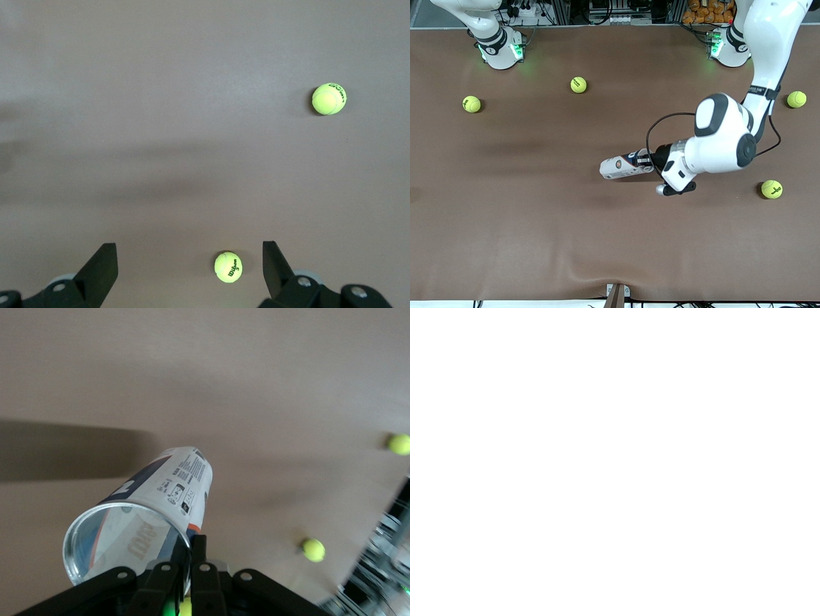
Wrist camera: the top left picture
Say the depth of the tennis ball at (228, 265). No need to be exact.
58 cm
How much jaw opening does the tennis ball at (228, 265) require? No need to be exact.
7 cm
